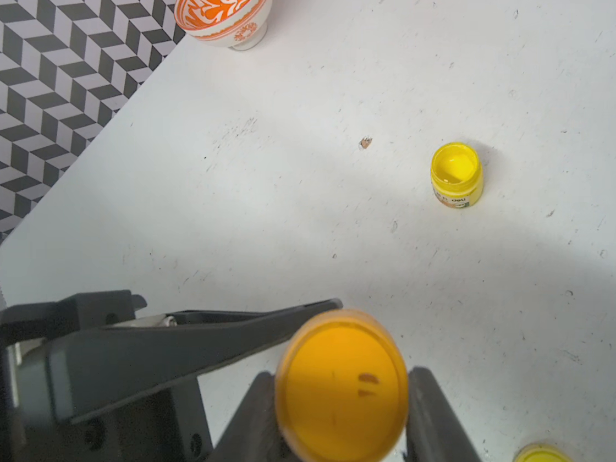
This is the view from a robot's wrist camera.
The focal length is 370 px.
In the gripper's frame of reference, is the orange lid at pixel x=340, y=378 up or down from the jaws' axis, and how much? Up 0.006 meters
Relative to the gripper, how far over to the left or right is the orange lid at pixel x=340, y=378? Right 0.004 meters
